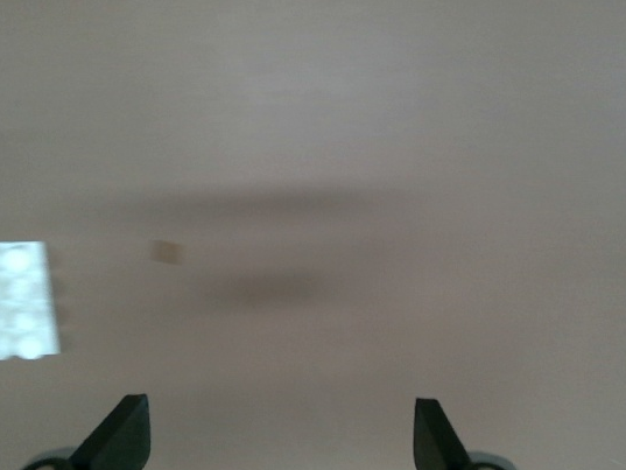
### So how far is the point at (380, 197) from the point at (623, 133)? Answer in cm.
A straight line from the point at (380, 197) to the point at (623, 133) would be 27.0 cm long.

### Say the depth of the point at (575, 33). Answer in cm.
Along the camera's viewing axis, the point at (575, 33) is 45.5 cm out.

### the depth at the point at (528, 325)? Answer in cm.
The depth of the point at (528, 325) is 52.4 cm.

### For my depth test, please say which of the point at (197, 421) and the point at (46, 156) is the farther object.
In this photo, of the point at (197, 421) and the point at (46, 156), the more distant one is the point at (197, 421).

